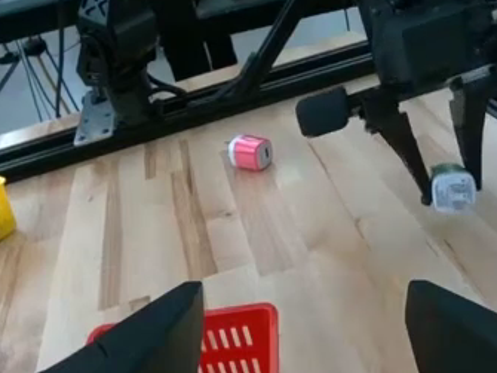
In reality, the block is 30mm wide.
